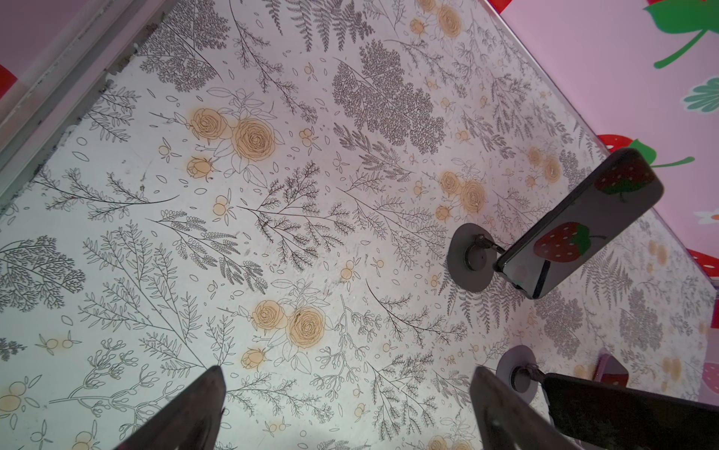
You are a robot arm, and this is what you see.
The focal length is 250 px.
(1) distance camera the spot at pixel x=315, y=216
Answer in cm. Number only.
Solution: 25.9
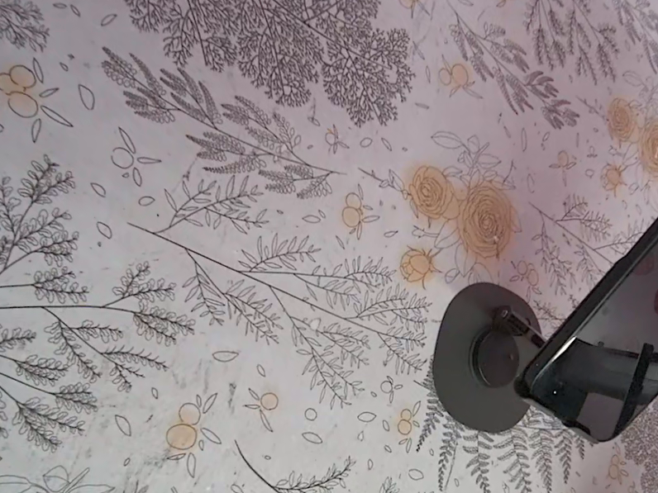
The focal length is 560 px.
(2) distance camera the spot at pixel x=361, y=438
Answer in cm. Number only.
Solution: 27.4
